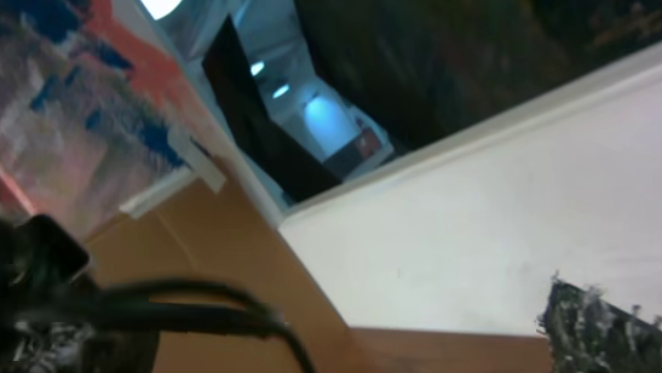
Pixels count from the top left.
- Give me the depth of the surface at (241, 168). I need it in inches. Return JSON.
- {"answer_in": 41}
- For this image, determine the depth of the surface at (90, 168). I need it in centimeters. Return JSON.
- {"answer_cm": 85}
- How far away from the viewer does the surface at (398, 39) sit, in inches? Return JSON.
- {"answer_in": 51}
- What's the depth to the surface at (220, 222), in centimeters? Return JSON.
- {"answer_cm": 98}
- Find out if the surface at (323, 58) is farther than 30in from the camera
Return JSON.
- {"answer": true}
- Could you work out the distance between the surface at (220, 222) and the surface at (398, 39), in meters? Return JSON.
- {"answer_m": 0.83}
